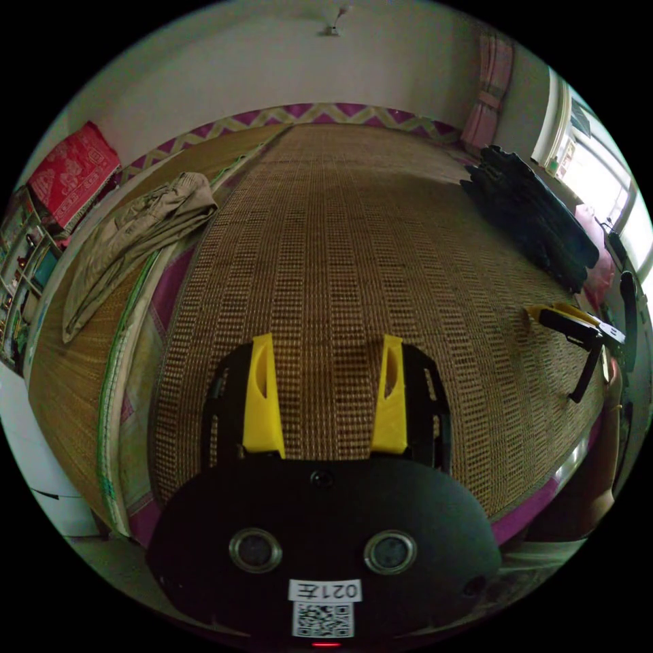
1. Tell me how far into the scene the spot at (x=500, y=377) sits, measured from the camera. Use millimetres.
Approximately 124 mm.
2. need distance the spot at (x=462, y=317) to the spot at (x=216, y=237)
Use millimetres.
Approximately 254 mm.
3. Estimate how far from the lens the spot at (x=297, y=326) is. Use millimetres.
Approximately 130 mm.
